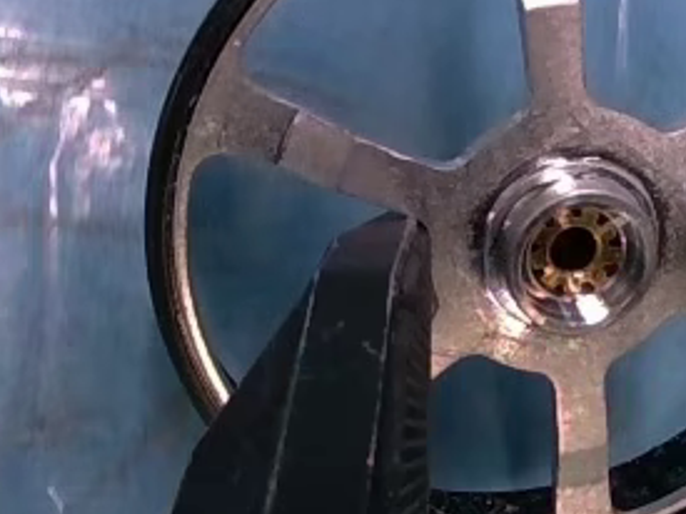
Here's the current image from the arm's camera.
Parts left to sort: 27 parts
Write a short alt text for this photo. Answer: Black gripper finger beside a metal spoked wheel on a blue surface
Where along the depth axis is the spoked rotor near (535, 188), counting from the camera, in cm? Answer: Approx. 9.6 cm
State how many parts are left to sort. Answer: 27 parts
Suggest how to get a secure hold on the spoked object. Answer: Grip it firmly by one of its spokes, keeping clear of the hub in the middle.
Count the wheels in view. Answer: There is one wheel in view.
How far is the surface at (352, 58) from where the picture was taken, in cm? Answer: Approx. 13.3 cm
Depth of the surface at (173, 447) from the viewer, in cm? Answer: Approx. 12.3 cm
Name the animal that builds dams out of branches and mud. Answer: The beaver
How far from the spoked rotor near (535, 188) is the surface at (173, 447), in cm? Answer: Approx. 5.6 cm
